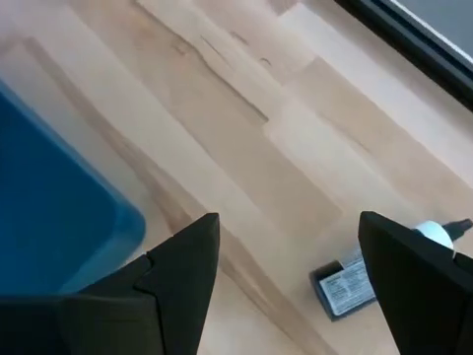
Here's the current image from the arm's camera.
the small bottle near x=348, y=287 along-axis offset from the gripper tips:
6.9 cm.
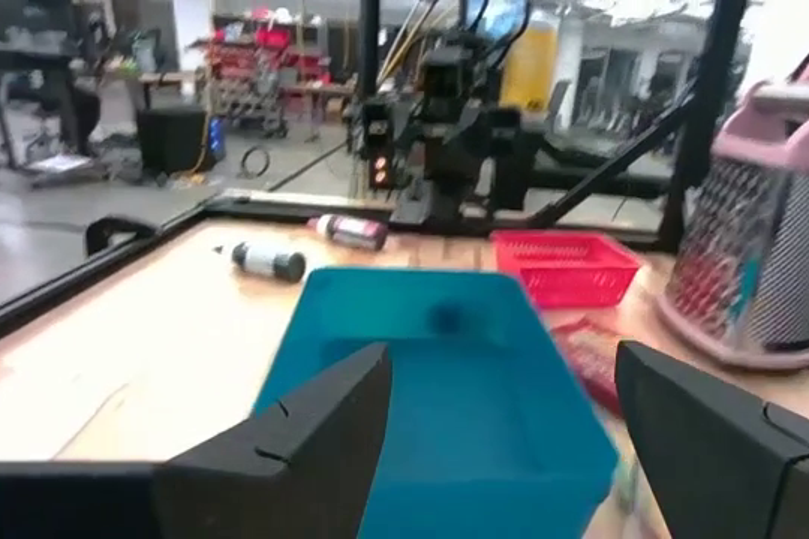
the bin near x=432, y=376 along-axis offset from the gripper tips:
25.4 cm.
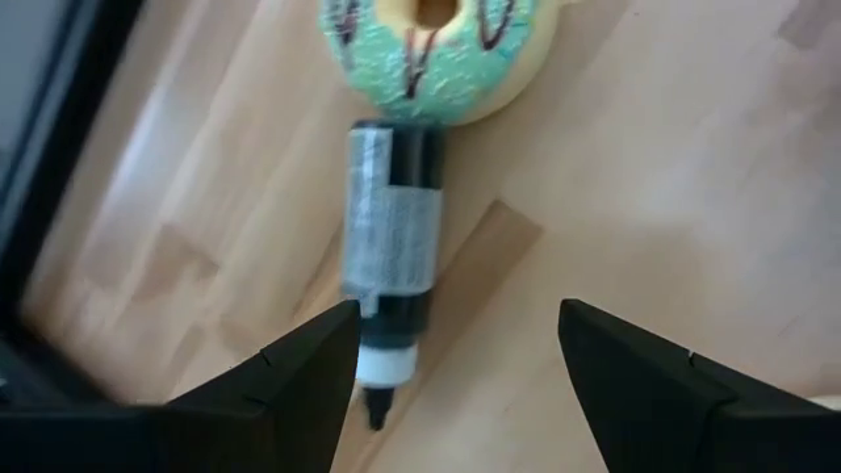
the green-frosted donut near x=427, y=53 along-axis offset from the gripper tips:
5.2 cm.
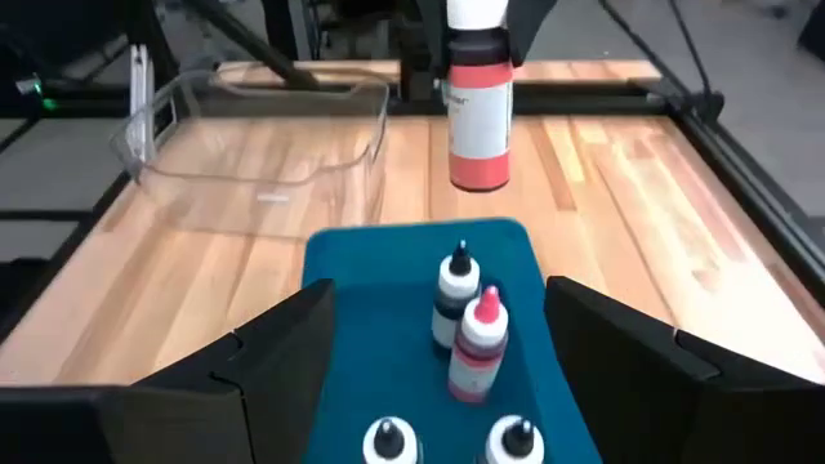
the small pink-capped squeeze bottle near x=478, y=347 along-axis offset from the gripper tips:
12.1 cm.
